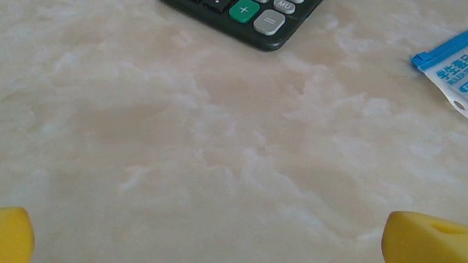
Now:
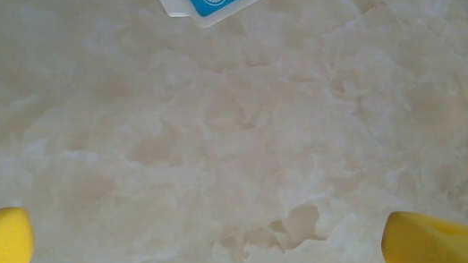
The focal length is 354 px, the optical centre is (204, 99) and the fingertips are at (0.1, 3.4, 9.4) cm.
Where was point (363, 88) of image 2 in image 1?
out of view
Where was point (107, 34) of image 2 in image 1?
[427, 158]
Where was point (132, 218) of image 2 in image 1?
out of view
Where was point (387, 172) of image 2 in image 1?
out of view
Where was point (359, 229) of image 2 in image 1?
out of view
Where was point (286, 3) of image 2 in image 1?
out of view
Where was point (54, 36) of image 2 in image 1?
[375, 163]
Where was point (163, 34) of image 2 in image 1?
out of view
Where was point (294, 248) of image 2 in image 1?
out of view
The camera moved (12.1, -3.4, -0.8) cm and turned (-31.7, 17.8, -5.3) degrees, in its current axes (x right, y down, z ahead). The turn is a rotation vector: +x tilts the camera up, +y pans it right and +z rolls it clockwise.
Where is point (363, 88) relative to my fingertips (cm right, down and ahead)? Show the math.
In image 1: out of view, so can't triangulate
Estimated depth ~ 28.3 cm
Right of the camera ~ 12.9 cm
Down from the camera ~ -0.9 cm
From the fingertips = (right, down, depth) - fingertips = (12.9, -0.9, 28.3) - (0.1, 3.4, 9.4) = (12.8, -4.3, 18.9) cm
Would the fingertips close on that exact spot? no
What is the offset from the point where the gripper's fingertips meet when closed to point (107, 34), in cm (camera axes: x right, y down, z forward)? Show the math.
In image 1: (427, 158)
Lens distortion: small
Without the rotation = (427, 158) rotated by (31.7, -17.8, 5.3) degrees = (303, -27)
Parallax in x = 303 - 107 = 196 px
Pixels from centre = 303 - 204 = 99 px
Depth = (focal length * move right - pixels from centre * move ahead) / parallax = (354 * 12.1 - 99 * (-0.8)) / 196 = (4283.4 - (-79.2)) / 196 = 4362.6 / 196 = 22.3 cm
Right of the camera = (x - centre x) * depth / focal length = (107 - 204) * 22.3 / 354 = -6.1 cm
Down from the camera = (y - centre y) * depth / focal length = (34 - 99) * 22.3 / 354 = -4.1 cm
From the fingertips = (right, down, depth) - fingertips = (-6.1, -4.1, 22.3) - (0.1, 3.4, 9.4) = (-6.2, -7.5, 12.9) cm
Would the fingertips close on that exact spot? no
